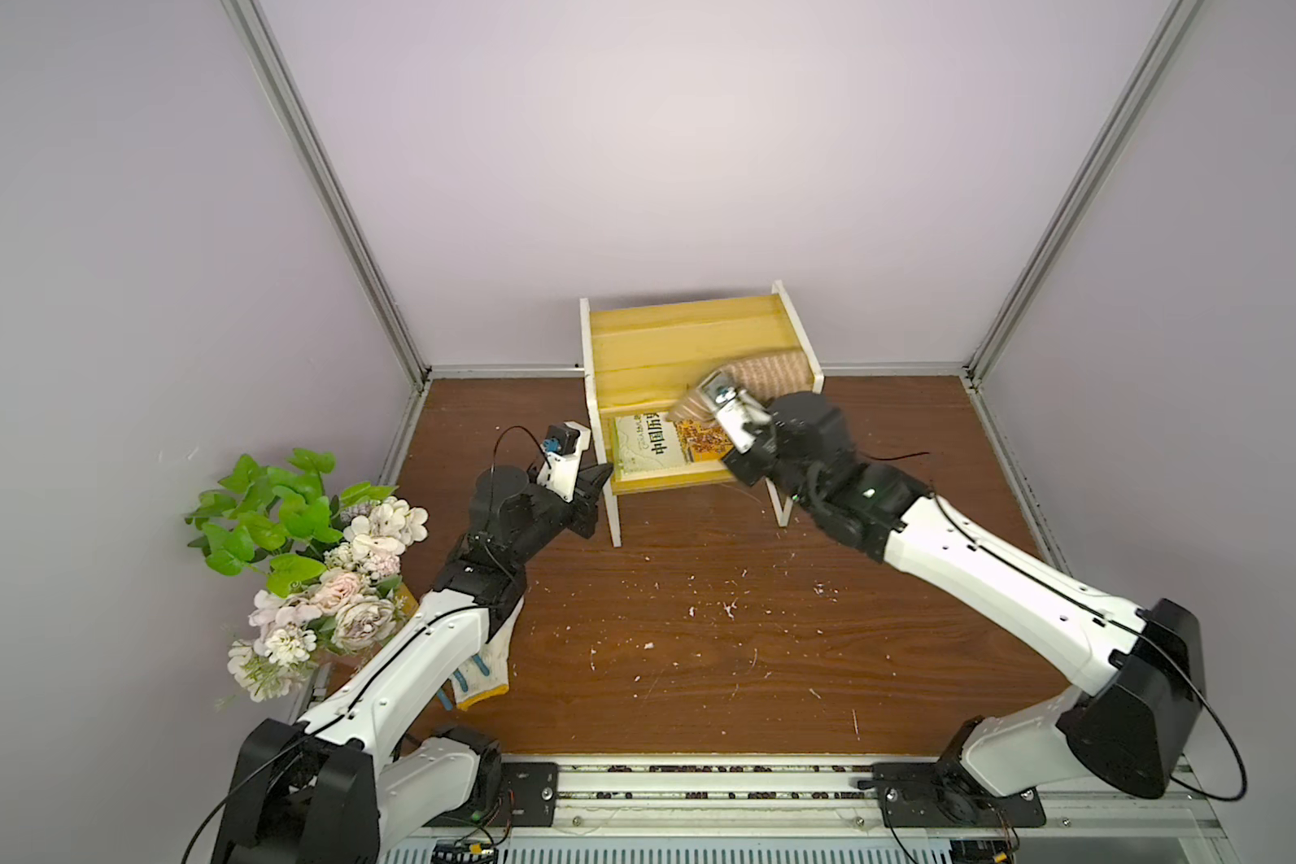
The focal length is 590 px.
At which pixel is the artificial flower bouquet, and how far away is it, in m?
(332, 547), 0.662 m
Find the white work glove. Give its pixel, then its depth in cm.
(486, 674), 84.0 cm
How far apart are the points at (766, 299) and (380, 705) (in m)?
0.684
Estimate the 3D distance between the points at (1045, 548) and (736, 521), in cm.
53.0
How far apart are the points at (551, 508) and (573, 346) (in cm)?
21.1
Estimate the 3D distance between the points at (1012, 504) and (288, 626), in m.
1.123
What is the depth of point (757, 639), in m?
0.885
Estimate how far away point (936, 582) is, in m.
0.525
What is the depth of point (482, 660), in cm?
85.4
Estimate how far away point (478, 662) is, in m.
0.851
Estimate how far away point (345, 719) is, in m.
0.444
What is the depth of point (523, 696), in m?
0.835
